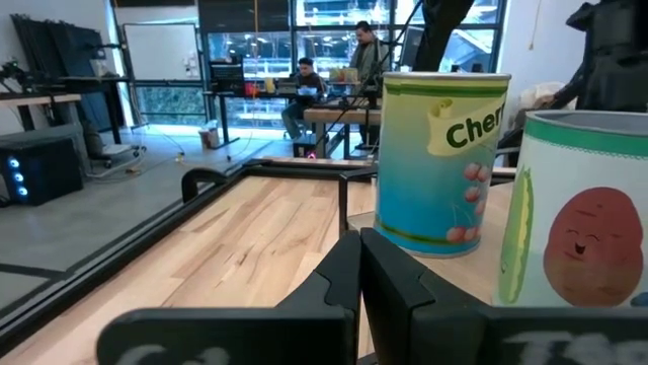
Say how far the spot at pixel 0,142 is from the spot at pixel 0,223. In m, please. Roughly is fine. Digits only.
0.7
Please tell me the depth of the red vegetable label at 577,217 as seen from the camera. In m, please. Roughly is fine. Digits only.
0.1
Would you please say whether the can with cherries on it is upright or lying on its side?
Standing upright
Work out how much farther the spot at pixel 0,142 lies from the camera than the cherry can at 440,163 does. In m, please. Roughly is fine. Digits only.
2.5
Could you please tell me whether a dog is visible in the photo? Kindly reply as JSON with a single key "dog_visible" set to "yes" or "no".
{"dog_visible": "no"}
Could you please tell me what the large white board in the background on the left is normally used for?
Writing and drawing with markers
